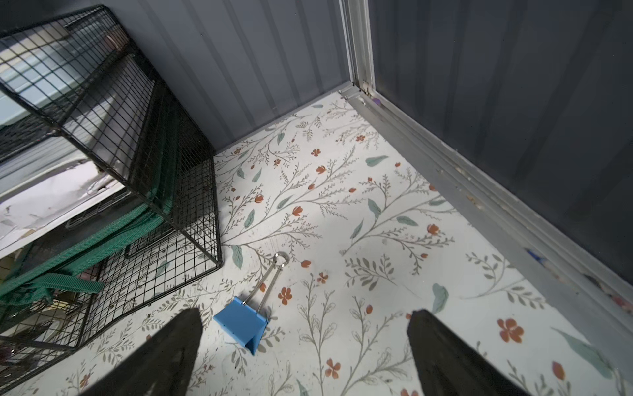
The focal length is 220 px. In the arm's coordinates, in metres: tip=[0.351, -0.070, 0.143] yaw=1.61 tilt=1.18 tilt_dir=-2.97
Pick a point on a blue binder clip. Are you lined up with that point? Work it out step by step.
Blue binder clip: at (244, 324)
Spot straight below the gripper: (357, 358)
Offset right in the image ~ -0.108 m
Offset up in the image ~ 0.027 m
Image right, in the arm's axes = (cos(yaw), sin(yaw)) = (cos(1.61), sin(1.61)) = (-0.039, 0.999)
Image up, in the arm's axes = (-sin(yaw), cos(yaw)) = (-0.999, -0.039)
Move = offset right * image right + offset up * image up = -0.108 * (-0.039, 0.999) + 0.027 * (-0.999, -0.039) = (-0.023, -0.109) m
New position = tip + move = (0.351, -0.070) + (-0.023, -0.109) = (0.328, -0.179) m
Length of the move = sqrt((-0.023)**2 + (-0.109)**2) = 0.111 m
Lined up (within 0.02 m)? 0.111 >= 0.02, so no
